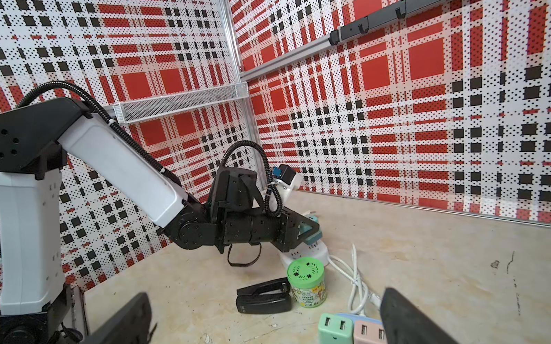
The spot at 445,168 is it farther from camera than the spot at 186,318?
yes
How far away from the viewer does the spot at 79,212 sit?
620 millimeters
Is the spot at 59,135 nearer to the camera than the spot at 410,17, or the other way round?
the spot at 59,135
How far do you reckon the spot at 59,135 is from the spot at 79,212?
456 millimeters
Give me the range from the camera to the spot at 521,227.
486 millimeters
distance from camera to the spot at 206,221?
373 millimeters
